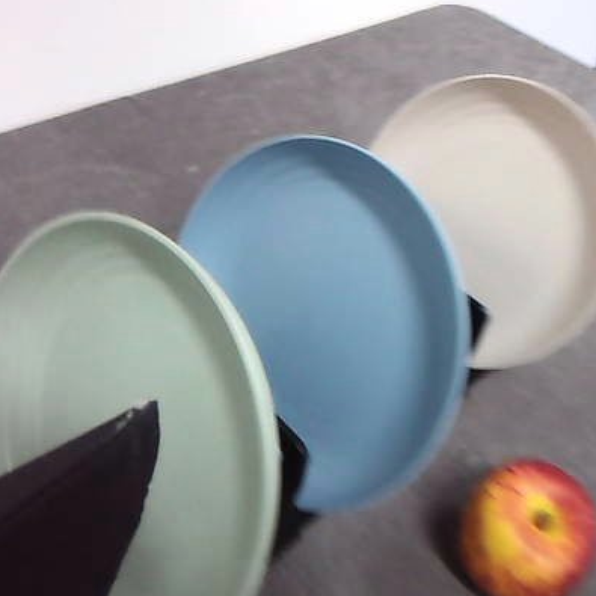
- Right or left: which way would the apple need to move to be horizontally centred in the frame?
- Left.
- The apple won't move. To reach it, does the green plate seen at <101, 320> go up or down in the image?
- Down.
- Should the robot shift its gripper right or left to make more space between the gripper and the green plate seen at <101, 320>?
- Right.
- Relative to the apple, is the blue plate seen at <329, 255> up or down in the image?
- Up.
